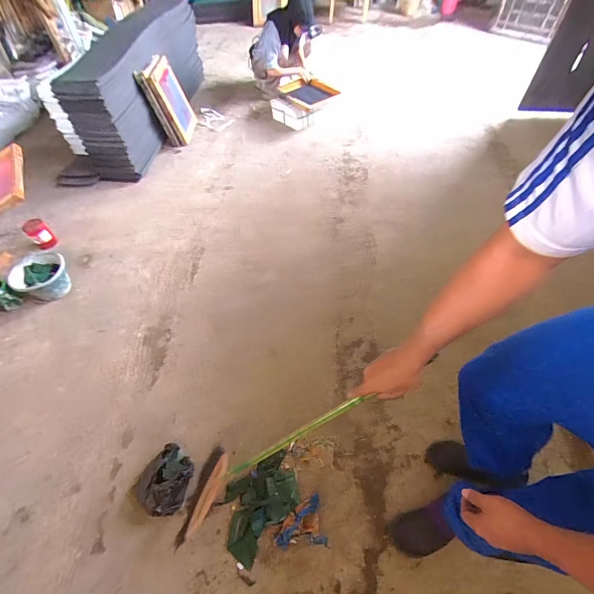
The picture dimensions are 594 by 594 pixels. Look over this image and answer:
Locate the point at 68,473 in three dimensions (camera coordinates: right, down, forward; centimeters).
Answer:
(-81.4, 62.7, 106.1)

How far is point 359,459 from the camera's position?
43.10 inches

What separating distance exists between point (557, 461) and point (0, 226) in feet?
8.22

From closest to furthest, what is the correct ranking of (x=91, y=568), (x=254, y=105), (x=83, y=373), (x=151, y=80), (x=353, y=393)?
1. (x=353, y=393)
2. (x=91, y=568)
3. (x=83, y=373)
4. (x=151, y=80)
5. (x=254, y=105)

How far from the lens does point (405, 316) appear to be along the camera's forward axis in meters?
1.54

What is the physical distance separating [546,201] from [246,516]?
1083mm

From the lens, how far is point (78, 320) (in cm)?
141.7

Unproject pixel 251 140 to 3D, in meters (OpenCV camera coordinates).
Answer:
(-0.308, -1.035, 2.180)

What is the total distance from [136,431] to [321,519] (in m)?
0.73

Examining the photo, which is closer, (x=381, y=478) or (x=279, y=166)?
(x=381, y=478)

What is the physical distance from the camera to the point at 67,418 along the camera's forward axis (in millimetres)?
1150

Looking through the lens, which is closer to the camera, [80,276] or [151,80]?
[80,276]

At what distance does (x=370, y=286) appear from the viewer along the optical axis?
1561 millimetres

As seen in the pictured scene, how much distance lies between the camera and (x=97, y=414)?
1.16m

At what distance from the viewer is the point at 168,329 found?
1.42 meters

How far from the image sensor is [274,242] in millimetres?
1693

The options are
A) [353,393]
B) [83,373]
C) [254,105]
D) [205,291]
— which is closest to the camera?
[353,393]

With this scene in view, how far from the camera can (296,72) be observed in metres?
2.36

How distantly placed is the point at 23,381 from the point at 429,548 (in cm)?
161.2

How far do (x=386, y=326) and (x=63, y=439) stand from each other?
54.85 inches

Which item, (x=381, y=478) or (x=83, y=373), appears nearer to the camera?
(x=381, y=478)

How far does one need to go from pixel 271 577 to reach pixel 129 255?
1.51 meters

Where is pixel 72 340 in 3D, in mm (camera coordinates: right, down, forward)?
(-996, 193, 1357)
